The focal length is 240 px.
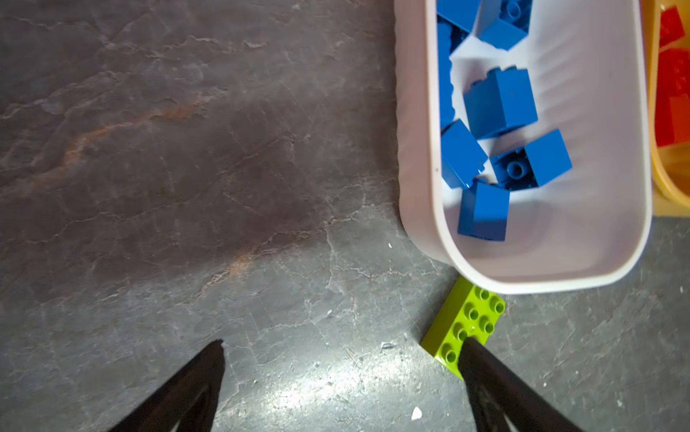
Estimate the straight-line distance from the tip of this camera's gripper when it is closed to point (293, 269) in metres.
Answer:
0.084

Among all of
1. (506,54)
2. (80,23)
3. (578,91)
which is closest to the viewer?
(80,23)

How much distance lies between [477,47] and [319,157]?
0.167 m

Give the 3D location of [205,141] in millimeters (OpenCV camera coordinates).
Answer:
(-91, -45, 161)

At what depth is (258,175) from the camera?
0.167 metres

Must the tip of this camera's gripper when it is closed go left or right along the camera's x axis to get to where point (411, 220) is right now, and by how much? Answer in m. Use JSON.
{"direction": "right", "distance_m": 0.046}

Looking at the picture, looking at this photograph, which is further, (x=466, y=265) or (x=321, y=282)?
(x=321, y=282)

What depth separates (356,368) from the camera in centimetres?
17.7

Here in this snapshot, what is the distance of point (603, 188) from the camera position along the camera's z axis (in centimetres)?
17.8

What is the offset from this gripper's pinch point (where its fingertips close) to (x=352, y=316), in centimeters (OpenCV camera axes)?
(0.8, 1.9, 8.4)

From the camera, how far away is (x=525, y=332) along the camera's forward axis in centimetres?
21.3

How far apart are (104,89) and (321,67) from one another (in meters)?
0.138

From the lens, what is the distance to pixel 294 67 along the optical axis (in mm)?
177

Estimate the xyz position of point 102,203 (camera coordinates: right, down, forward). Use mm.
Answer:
(-145, -6, 146)

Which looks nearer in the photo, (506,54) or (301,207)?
(301,207)

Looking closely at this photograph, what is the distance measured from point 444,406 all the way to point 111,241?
0.258 meters

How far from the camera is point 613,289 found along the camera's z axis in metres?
0.239

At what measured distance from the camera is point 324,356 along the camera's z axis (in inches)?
6.77

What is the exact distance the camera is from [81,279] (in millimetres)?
142

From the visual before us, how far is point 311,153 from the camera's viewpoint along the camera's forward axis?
177 mm

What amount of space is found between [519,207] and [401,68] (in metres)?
0.153

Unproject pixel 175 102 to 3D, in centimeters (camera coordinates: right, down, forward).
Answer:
(-10.8, -6.8, 15.8)

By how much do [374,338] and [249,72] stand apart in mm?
200

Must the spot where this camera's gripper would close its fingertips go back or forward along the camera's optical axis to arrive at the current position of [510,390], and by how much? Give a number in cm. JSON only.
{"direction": "back", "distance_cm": 2.5}

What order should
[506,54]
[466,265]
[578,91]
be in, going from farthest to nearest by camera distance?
1. [506,54]
2. [578,91]
3. [466,265]

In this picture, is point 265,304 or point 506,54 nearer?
point 265,304
